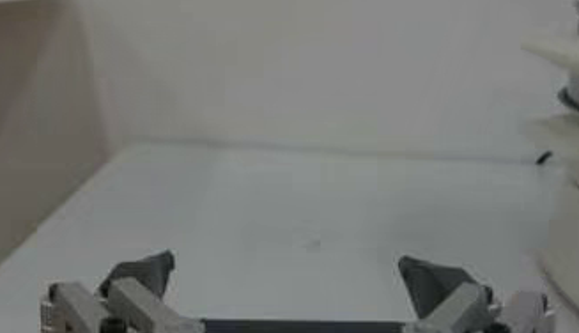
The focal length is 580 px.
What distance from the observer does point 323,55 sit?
740mm

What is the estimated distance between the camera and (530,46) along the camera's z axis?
16.35 inches

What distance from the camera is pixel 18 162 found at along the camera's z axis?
0.806 metres

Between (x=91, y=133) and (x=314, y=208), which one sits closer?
(x=314, y=208)

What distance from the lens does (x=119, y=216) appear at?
0.568m

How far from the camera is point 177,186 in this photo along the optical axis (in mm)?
640

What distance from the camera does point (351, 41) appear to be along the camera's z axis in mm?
733

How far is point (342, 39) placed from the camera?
28.83 inches

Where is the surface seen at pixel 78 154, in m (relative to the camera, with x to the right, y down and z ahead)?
(-0.293, -0.016, 0.799)

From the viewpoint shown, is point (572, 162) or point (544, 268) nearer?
point (572, 162)

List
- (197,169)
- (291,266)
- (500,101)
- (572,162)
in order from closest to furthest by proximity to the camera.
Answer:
(572,162), (291,266), (197,169), (500,101)

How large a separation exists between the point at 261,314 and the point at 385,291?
0.102 m

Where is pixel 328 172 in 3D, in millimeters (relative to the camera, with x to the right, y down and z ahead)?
(46, 6, 701)

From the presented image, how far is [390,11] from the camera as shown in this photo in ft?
2.356

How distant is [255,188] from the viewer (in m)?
0.650

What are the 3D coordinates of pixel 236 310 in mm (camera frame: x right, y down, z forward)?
(-40, 106, 438)

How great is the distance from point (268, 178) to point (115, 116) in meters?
0.245

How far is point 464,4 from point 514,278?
368mm

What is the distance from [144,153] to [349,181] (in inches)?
10.41

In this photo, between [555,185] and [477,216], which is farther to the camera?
[555,185]

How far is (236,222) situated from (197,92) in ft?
0.839

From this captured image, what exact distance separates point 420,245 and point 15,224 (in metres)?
0.603

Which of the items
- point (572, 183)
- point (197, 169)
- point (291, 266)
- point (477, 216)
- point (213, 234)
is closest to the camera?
point (572, 183)
